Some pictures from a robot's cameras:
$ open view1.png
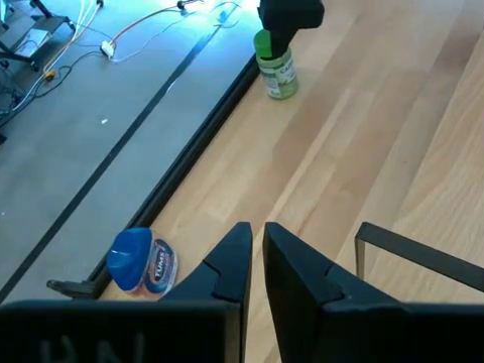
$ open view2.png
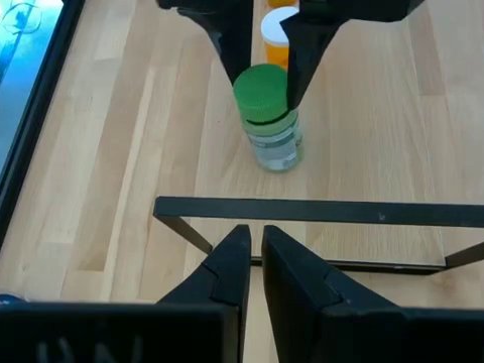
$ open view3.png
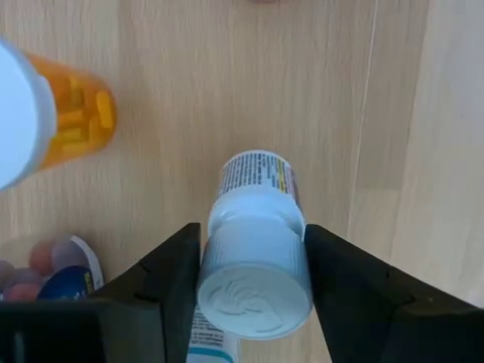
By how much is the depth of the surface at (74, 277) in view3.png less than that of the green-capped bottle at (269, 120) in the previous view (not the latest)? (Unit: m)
0.11

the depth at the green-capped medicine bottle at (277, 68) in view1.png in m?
0.46

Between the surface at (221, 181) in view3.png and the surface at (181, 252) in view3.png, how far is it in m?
0.06

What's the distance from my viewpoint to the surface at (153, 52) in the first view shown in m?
2.27

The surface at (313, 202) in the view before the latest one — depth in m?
0.17

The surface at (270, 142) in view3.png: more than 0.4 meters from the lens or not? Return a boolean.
false

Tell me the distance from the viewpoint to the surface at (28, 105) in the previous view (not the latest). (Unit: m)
0.45

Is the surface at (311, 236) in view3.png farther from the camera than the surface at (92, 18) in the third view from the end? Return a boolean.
false

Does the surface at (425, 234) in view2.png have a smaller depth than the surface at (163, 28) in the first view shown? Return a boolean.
true

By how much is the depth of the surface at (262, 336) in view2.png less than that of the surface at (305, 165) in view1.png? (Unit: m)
0.12

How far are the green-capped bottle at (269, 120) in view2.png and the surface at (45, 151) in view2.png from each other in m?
0.35

